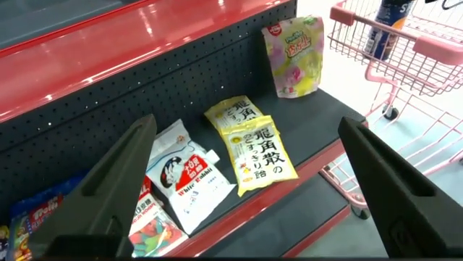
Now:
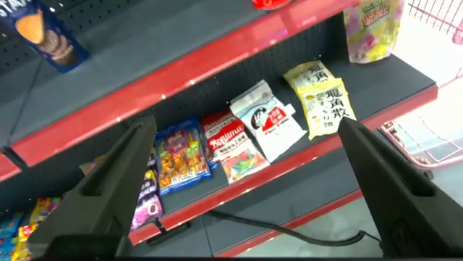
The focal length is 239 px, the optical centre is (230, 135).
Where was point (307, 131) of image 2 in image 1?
[235, 185]
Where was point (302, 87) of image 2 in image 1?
[226, 127]
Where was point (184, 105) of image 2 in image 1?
[65, 158]
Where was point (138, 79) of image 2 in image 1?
out of view
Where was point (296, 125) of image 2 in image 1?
[221, 178]
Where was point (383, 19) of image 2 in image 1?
[307, 52]
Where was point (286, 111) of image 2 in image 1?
[208, 159]
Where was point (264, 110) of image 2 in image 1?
[178, 160]
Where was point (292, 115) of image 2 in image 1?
[216, 165]
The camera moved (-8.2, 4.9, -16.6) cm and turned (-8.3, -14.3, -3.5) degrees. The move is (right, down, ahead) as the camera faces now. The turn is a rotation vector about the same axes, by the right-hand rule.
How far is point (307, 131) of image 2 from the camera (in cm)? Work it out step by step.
Same point in image 1: (235, 185)
Lens distortion: small
Without the rotation = (235, 185) rotated by (8.3, 14.3, 3.5) degrees = (294, 153)
Parallax in y = 153 - 131 = 22 px
Pixels from centre = 153 - 135 = 18 px
Depth = (focal length · move down - pixels from centre · move ahead) / parallax = (239 · 4.9 - 18 · (-16.6)) / 22 = (1171.1 - (-298.8)) / 22 = 1469.9 / 22 = 66.8 cm
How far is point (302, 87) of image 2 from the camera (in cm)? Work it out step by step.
Same point in image 1: (226, 127)
Lens distortion: small
Without the rotation = (226, 127) rotated by (8.3, 14.3, 3.5) degrees = (289, 93)
Parallax in x = 289 - 302 = -13 px
Pixels from centre = 289 - 230 = 59 px
Depth = (focal length · move right - pixels from centre · move ahead) / parallax = (239 · (-8.2) - 59 · (-16.6)) / (-13) = (-1959.8 - (-979.4)) / (-13) = -980.4 / (-13) = 75.4 cm
